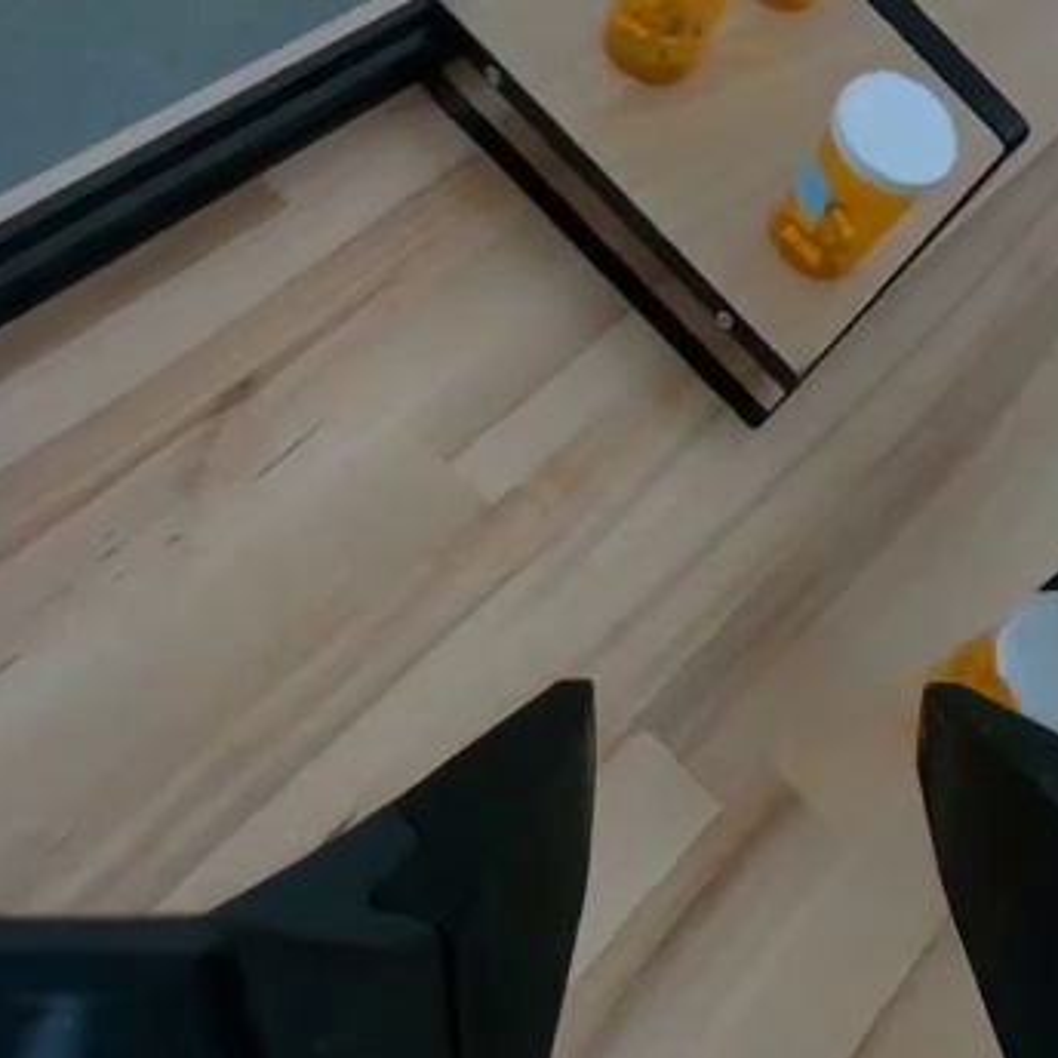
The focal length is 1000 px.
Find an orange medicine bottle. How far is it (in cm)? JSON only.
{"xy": [884, 158], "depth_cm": 32.6}
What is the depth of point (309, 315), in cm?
36.7
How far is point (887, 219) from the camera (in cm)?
35.4
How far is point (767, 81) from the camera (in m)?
0.407
